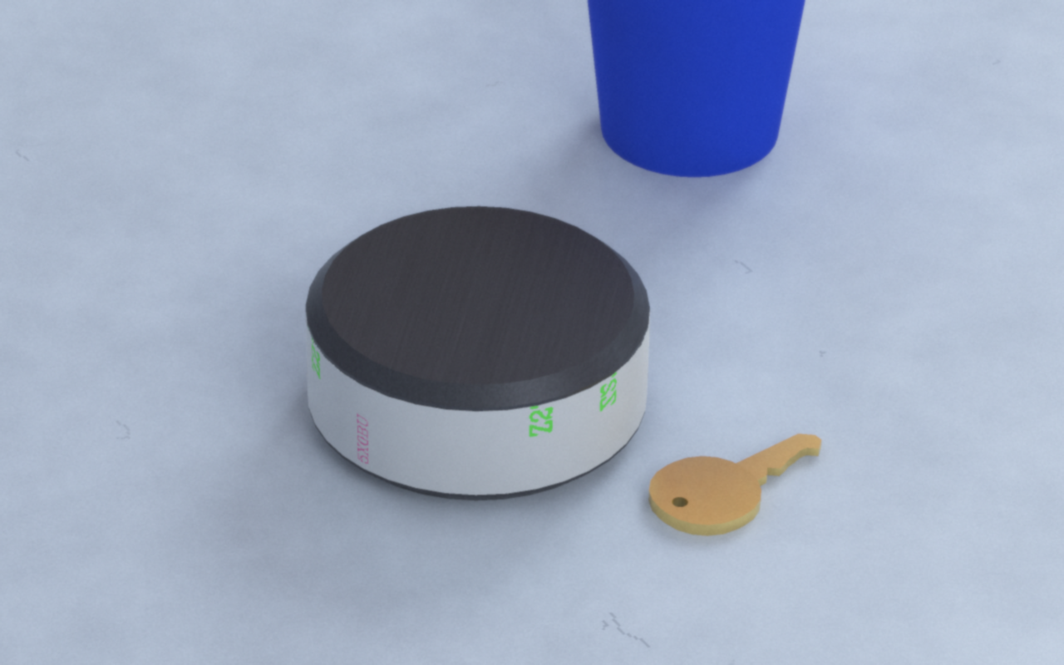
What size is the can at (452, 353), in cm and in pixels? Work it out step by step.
Actual span ~ 8.3 cm
Endpoints: (307, 353), (647, 353)
Span in pixels = 647 - 307 = 340 px
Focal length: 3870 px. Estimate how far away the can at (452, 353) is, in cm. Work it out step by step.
Depth = focal length * actual span / span in pixels = 3870 * 8.3 / 340 = 94.5 cm
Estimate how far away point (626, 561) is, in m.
0.923
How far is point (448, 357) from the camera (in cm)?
92.9
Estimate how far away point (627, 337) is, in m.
0.940
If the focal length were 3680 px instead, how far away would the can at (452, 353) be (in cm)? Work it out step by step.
Depth = focal length * actual span / span in pixels = 3680 * 8.3 / 340 = 89.8 cm
